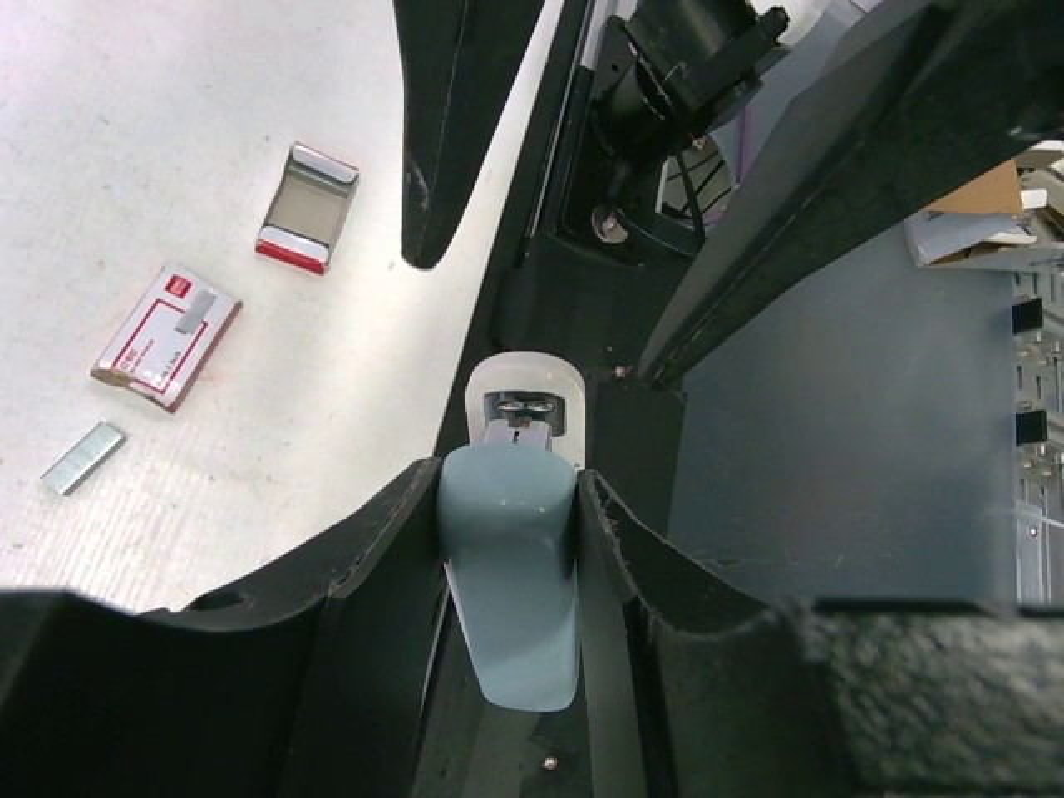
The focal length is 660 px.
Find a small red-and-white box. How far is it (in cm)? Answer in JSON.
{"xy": [160, 348], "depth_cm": 32.1}
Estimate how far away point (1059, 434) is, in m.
0.603
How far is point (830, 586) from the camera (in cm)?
48.3
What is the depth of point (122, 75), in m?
0.350
